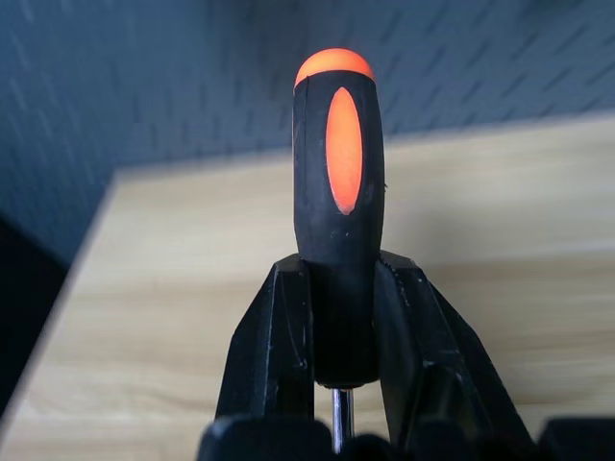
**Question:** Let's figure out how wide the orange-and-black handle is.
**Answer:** 21 millimeters

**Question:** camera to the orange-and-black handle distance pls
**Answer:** 88 millimeters

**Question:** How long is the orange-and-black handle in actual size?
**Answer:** 82 millimeters

